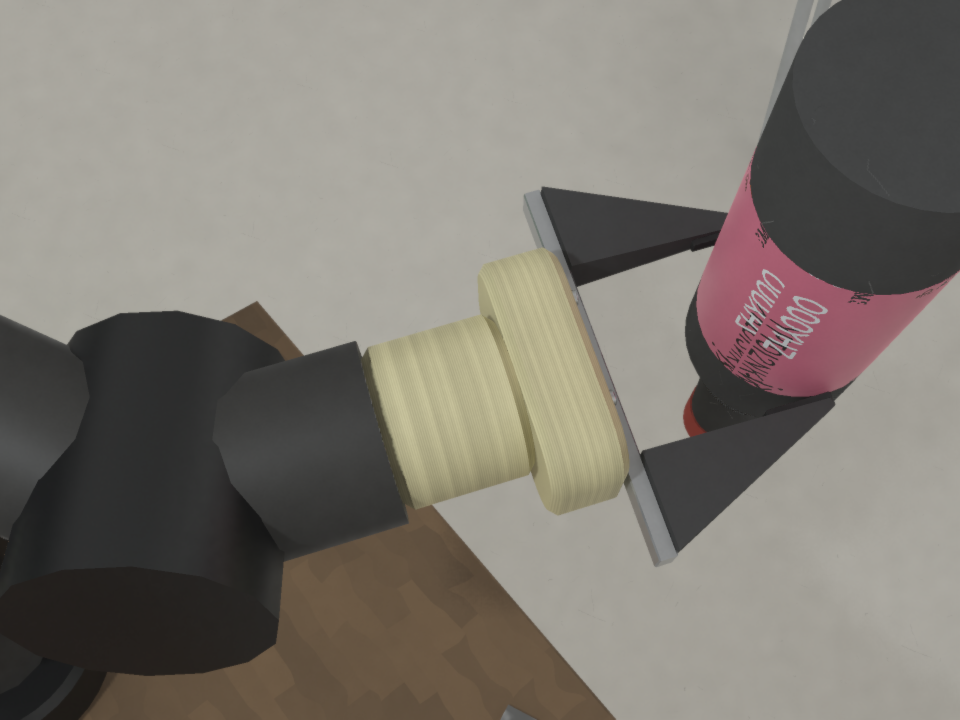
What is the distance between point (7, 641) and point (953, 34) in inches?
18.16

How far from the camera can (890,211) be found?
20.9 centimetres

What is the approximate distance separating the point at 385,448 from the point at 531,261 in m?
0.073

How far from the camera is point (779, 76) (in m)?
1.933

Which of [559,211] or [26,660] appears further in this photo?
[26,660]

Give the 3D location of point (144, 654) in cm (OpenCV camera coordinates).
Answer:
(-10.0, 8.8, 29.6)

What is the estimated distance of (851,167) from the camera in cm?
21.0

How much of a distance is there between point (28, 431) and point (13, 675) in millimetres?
272

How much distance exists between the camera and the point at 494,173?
81.37 inches

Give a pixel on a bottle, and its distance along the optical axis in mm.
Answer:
(834, 214), 221 mm

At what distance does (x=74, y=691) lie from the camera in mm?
500

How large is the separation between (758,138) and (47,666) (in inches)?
75.81

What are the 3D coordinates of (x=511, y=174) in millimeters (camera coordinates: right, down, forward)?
(65, -385, 2065)

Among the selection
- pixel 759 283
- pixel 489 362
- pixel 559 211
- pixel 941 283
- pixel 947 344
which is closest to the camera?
pixel 941 283

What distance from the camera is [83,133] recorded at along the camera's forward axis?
2149 mm

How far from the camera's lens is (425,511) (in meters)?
0.592

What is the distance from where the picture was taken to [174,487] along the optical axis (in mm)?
267

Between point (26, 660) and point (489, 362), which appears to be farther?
point (26, 660)
